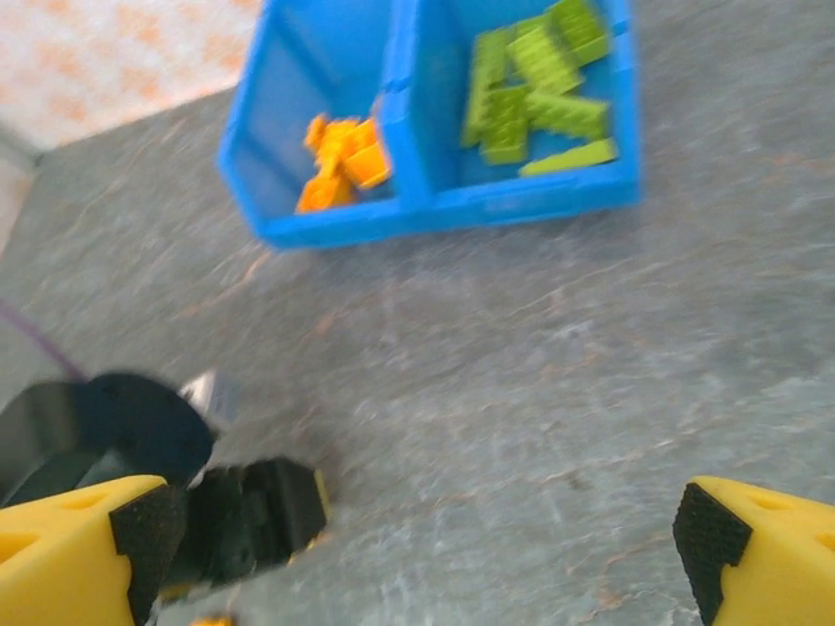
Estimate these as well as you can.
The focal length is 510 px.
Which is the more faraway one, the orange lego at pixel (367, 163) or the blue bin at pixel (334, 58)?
blue bin
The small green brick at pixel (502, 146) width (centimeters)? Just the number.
3.3
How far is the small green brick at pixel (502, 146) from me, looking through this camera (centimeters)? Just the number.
41.1
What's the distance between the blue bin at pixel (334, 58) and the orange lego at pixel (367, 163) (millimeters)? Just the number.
165
